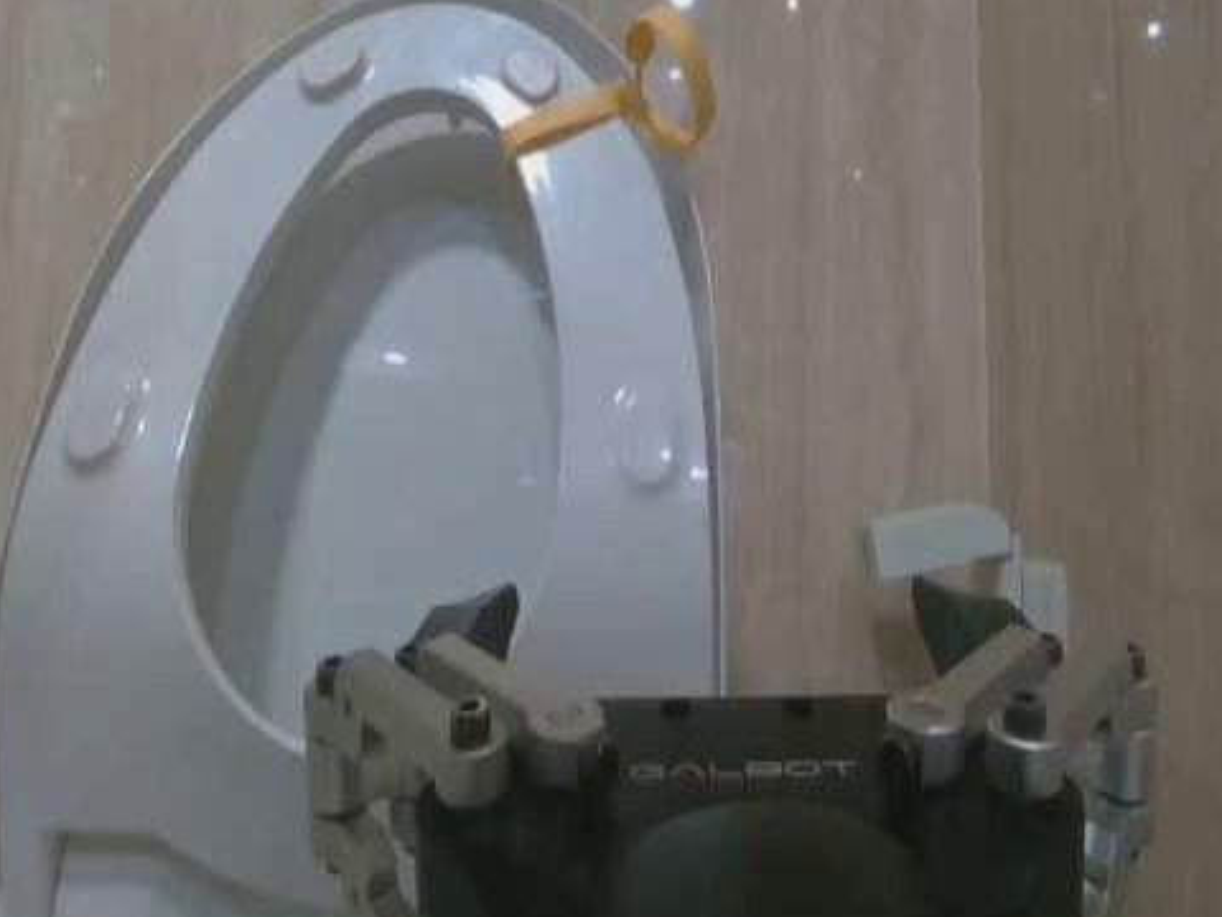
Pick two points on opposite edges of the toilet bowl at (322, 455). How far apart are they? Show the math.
Actual size: about 36.1 cm
Edge pixels: (28, 465), (715, 443)
Size in the image = sqrt((715 - 28)^2 + (465 - 443)^2) = 687 px
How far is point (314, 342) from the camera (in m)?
0.524
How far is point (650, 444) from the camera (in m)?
0.434
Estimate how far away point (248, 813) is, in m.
0.414
